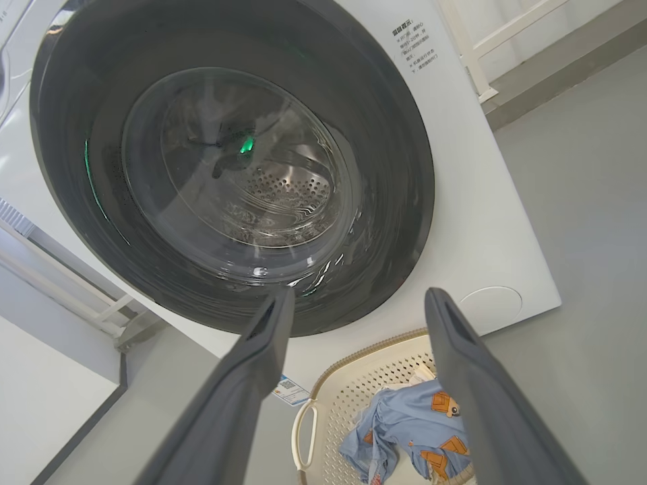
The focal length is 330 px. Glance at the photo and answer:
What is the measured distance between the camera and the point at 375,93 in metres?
0.31

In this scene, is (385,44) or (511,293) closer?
(385,44)

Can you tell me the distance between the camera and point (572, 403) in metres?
0.41

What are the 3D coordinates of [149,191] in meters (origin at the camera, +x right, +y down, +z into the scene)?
(-0.227, -0.066, 0.450)

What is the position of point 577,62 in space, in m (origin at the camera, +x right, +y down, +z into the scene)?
(0.762, -0.544, 0.925)

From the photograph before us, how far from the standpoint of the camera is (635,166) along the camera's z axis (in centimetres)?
60.4

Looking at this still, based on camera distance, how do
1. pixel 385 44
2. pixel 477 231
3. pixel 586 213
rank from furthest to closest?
pixel 586 213
pixel 477 231
pixel 385 44

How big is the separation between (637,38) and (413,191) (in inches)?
43.23

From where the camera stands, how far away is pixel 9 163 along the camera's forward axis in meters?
0.44

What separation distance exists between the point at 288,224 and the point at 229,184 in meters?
0.10

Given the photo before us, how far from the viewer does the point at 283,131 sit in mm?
415

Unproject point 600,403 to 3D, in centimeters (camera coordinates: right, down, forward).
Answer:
(35.2, 20.6, 38.8)

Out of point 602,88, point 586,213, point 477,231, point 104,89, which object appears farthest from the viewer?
point 602,88

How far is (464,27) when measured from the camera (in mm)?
949

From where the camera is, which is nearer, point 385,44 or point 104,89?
point 385,44

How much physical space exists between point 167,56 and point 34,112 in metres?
0.17

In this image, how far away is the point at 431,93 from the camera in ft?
1.08

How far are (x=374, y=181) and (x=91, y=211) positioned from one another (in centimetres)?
35.9

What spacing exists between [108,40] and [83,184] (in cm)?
18.0

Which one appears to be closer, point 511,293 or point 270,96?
point 270,96

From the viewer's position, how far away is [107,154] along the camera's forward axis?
1.331 ft

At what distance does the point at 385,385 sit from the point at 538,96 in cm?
100.6

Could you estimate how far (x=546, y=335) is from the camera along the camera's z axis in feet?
1.61
